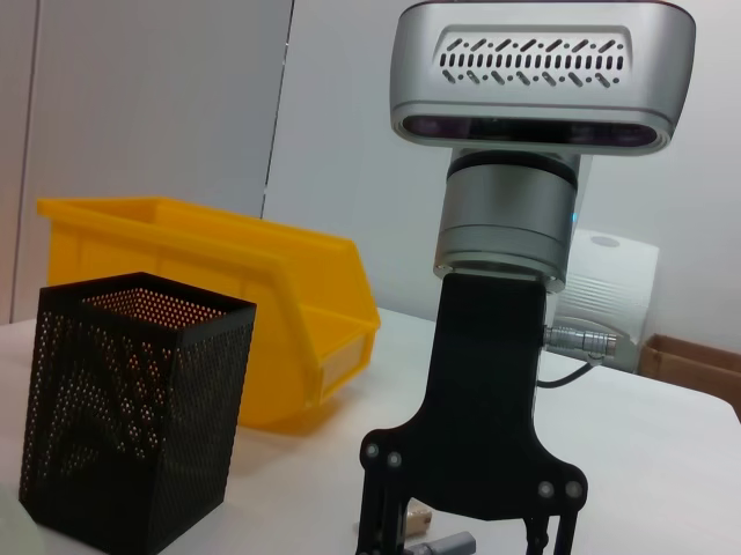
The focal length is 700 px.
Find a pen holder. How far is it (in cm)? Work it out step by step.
Location: (126, 423)
Edge pixels: (28, 398), (235, 430)
Apparent size = √((235 - 28)² + (430 - 398)²) = 209 px
Actual size ≈ 9.9 cm
Depth = focal length × actual size / apparent size = 700 × 9.9 / 209 = 33.2 cm
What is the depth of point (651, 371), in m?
2.538
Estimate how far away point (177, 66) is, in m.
0.724
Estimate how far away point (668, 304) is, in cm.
284.1
